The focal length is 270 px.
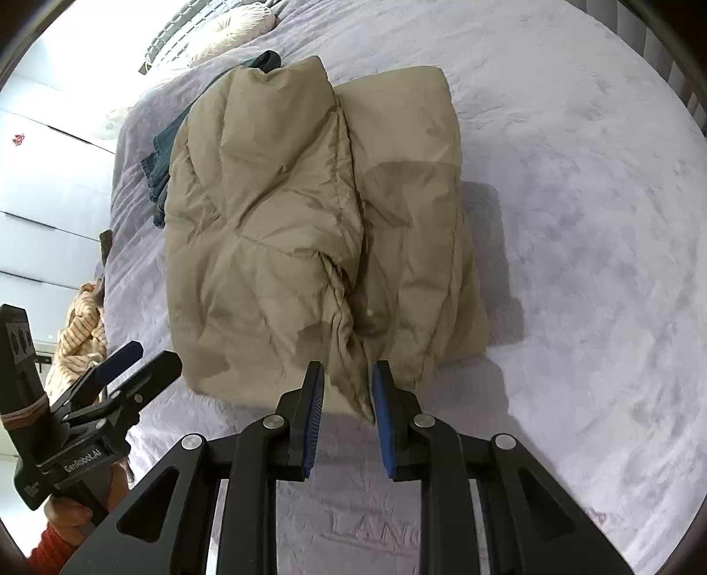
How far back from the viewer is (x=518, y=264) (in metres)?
0.148

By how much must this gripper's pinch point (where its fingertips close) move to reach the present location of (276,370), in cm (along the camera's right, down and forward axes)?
(-4.0, 0.5, 1.3)

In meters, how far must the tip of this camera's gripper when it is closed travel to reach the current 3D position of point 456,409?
0.077

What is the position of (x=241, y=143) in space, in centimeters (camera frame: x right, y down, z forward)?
(-5.6, -8.1, 11.9)

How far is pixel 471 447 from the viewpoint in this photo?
6.4cm

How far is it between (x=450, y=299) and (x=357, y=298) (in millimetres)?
45

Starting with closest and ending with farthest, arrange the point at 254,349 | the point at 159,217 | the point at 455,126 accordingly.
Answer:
the point at 455,126
the point at 254,349
the point at 159,217

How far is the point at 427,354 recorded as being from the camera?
0.399 feet

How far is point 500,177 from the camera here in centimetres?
16.3

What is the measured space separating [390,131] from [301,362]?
124 mm

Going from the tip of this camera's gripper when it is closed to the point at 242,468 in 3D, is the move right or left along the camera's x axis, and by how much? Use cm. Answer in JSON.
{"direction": "left", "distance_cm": 2.7}

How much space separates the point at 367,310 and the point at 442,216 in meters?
0.057

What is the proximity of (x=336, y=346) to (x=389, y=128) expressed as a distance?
110mm

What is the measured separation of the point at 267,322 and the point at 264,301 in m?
0.012

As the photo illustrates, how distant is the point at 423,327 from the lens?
0.393 ft

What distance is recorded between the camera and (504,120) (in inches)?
6.56

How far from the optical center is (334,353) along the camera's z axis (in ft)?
0.404

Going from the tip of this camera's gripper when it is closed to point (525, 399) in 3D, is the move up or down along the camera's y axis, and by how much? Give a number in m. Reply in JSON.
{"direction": "down", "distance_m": 0.026}

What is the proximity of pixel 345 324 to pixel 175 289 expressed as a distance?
11.8 centimetres

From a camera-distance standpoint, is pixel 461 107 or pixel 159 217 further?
pixel 159 217

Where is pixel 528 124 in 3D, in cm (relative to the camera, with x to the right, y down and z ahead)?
(15.3, -14.5, 15.6)

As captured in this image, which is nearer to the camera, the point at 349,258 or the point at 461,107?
the point at 349,258

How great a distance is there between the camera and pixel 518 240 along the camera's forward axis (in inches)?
5.93

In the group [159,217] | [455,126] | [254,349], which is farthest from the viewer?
[159,217]

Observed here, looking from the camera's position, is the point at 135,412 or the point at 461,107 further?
the point at 461,107

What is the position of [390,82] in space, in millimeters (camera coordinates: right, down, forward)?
(23, -115, 112)

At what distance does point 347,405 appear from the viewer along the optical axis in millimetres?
121
